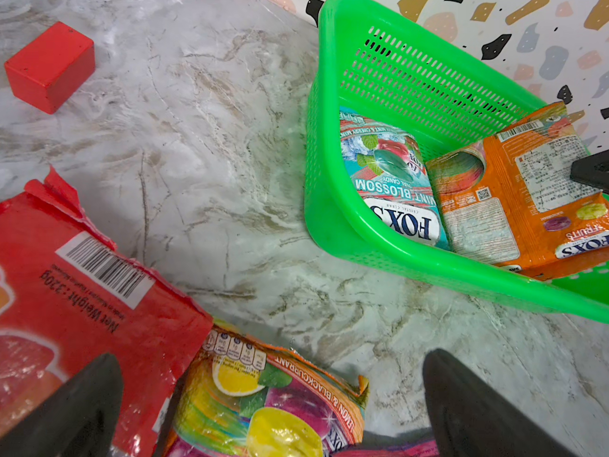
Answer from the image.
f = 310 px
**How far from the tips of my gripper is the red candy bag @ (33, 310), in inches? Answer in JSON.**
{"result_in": 4.3}

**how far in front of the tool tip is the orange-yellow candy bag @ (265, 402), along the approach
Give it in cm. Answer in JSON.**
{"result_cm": 4.6}

